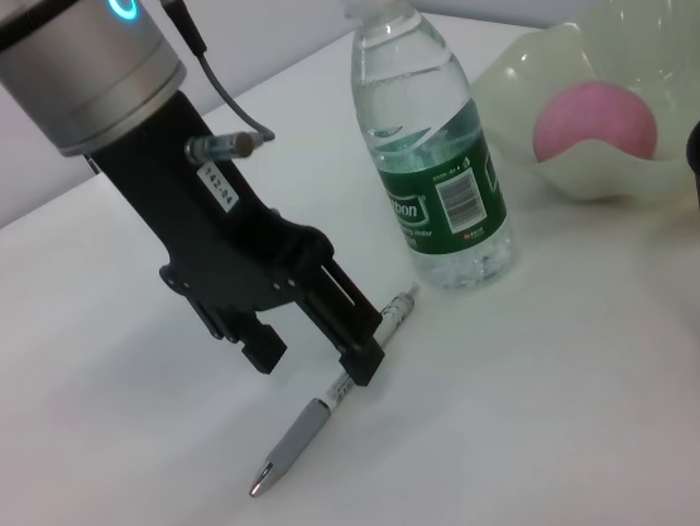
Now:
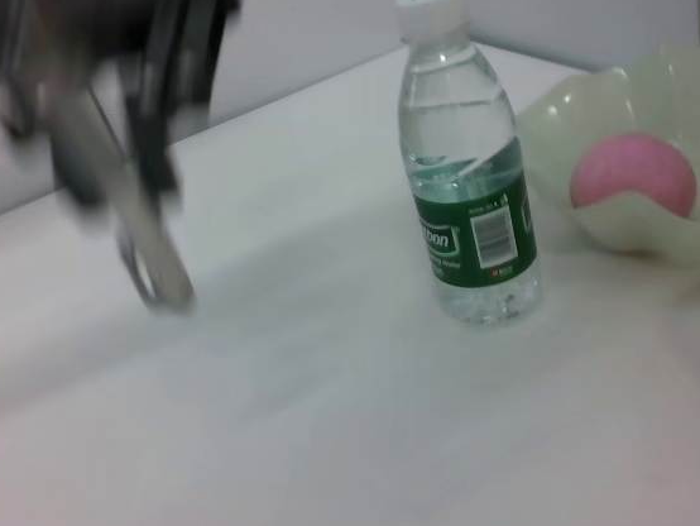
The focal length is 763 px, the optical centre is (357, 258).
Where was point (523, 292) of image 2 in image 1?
[498, 252]
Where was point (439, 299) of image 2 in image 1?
[417, 269]
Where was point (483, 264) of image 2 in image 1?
[454, 229]
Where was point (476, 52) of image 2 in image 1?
[422, 20]
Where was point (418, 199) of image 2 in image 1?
[383, 172]
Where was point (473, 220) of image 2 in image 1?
[438, 187]
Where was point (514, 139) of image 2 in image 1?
[470, 102]
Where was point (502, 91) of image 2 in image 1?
[451, 55]
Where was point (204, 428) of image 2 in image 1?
[200, 422]
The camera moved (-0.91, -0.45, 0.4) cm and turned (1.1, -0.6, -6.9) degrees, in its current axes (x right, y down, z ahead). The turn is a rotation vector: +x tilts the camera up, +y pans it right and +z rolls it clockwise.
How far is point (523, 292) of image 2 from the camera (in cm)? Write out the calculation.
Match in image 1: (498, 252)
Lens distortion: small
Without the rotation = (498, 252) rotated by (-1.1, 0.6, 6.9) degrees = (505, 284)
Parallax in x = 505 - 523 = -18 px
Pixels from centre = 505 - 357 = 148 px
Depth = (focal length * move right - pixels from centre * move ahead) / parallax = (763 * (-0.91) - 148 * 0.4) / (-18) = (-694.33 - 59.2) / (-18) = -753.53 / (-18) = 41.9 cm
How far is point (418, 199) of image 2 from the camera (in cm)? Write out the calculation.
Match in image 1: (383, 172)
Lens distortion: small
Without the rotation = (383, 172) rotated by (-1.1, 0.6, 6.9) degrees = (400, 191)
Parallax in x = 400 - 418 = -18 px
Pixels from centre = 400 - 357 = 43 px
Depth = (focal length * move right - pixels from centre * move ahead) / parallax = (763 * (-0.91) - 43 * 0.4) / (-18) = (-694.33 - 17.2) / (-18) = -711.53 / (-18) = 39.5 cm
